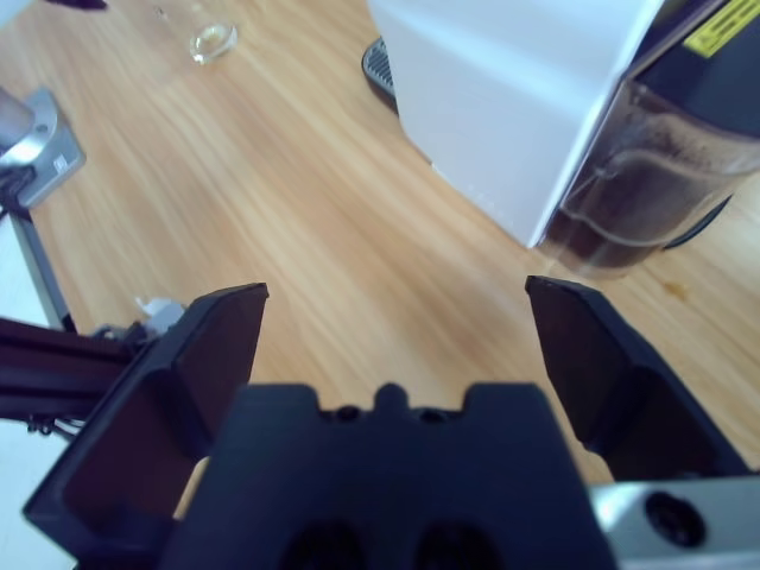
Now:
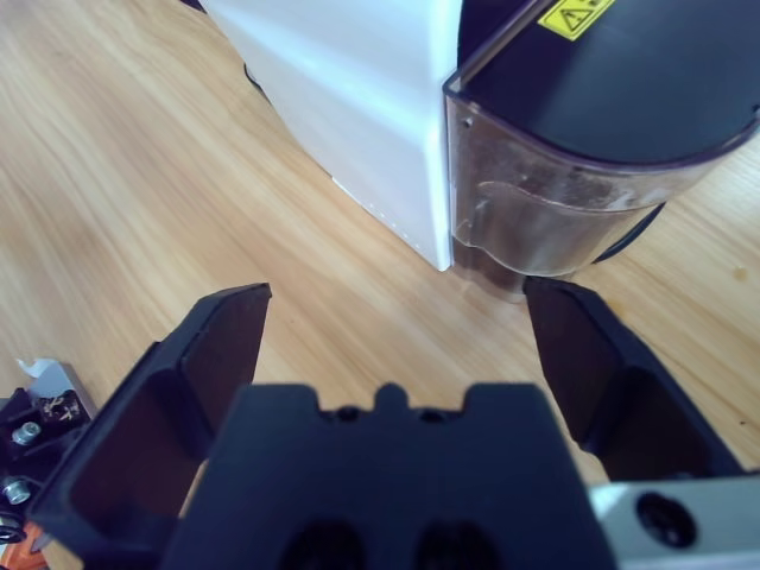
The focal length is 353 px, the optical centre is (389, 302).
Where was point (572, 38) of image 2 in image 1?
[707, 56]
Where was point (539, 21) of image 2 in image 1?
[683, 43]
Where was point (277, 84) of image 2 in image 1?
[420, 78]
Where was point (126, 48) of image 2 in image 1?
[243, 41]
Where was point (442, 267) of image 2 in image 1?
[531, 243]
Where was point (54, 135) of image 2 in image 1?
[173, 109]
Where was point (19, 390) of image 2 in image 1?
[136, 323]
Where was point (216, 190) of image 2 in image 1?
[326, 168]
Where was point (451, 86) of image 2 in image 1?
[627, 74]
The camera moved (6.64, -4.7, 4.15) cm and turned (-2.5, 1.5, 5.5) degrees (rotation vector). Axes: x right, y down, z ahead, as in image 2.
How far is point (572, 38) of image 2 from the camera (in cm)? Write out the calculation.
Match in image 1: (707, 56)
Lens distortion: too large to triangulate
Depth ≈ 9.6 cm
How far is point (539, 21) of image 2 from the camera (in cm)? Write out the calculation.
Match in image 1: (683, 43)
Lens distortion: too large to triangulate
Depth ≈ 9.9 cm
